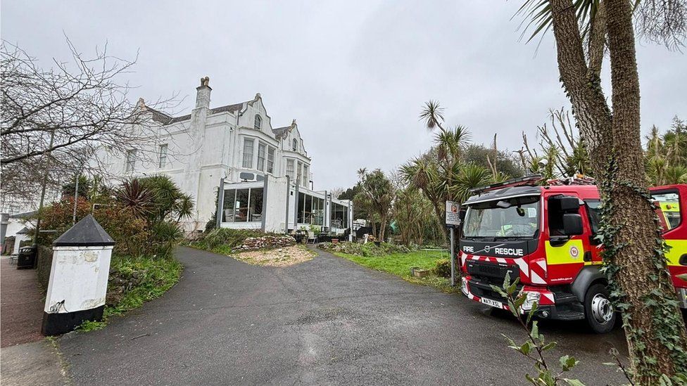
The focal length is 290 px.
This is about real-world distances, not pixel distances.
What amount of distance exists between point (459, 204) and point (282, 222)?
12.4 metres

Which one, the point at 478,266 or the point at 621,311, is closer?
the point at 621,311

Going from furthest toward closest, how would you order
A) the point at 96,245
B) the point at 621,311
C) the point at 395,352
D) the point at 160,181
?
the point at 160,181 → the point at 96,245 → the point at 395,352 → the point at 621,311

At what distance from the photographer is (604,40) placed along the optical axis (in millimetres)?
3422

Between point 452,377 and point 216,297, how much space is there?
5.68 meters

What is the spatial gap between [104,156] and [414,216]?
68.0 ft

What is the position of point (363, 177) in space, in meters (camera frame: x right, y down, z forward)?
(1.58, -1.22, 22.86)

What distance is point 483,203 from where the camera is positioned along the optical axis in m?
5.99

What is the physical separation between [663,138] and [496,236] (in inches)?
704

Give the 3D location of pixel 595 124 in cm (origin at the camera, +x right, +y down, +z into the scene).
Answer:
(215, -58, 246)

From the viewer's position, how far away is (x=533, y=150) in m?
13.8

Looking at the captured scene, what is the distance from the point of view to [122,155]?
4.43 meters

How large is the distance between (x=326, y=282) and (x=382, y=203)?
42.7 feet

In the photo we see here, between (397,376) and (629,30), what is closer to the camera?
(629,30)

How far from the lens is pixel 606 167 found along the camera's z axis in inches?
91.4

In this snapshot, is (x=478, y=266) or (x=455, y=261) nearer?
(x=478, y=266)

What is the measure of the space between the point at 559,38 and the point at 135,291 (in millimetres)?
8618

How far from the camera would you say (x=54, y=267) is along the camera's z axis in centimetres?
443

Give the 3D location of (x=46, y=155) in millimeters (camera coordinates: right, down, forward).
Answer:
(-3804, -487, 3713)

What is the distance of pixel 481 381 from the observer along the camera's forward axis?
126 inches

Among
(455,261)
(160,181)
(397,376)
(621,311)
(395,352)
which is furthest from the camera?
(160,181)

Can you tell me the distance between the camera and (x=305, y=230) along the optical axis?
19375 mm

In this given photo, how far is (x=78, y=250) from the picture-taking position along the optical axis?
460cm
